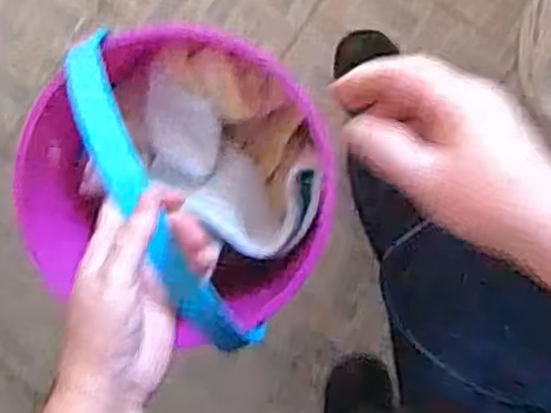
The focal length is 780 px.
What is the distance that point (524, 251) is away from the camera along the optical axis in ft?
1.186

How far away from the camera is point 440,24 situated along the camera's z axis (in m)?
1.180

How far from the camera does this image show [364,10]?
118.8 cm

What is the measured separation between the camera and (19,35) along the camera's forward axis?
1227mm

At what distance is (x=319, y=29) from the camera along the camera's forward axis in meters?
1.191

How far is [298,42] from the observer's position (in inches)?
46.99

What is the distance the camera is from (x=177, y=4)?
47.34 inches

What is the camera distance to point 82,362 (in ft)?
1.439

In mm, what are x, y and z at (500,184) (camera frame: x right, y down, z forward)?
(99, -11, 363)

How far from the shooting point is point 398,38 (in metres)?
1.182

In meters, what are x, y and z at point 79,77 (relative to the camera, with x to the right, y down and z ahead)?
(-0.133, -0.087, 0.511)

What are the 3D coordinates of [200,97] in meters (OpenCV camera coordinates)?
(-0.064, -0.093, 0.655)
